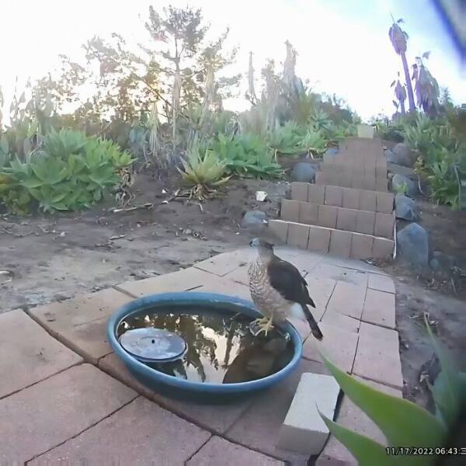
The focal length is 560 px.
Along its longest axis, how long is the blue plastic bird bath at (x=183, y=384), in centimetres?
47.1 centimetres, roughly.
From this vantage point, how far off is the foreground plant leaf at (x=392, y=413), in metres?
Around 0.855 metres.
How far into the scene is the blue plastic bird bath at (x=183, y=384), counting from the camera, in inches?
That's 50.1 inches.
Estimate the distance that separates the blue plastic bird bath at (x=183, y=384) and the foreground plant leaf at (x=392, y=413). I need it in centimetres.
~55.3 centimetres
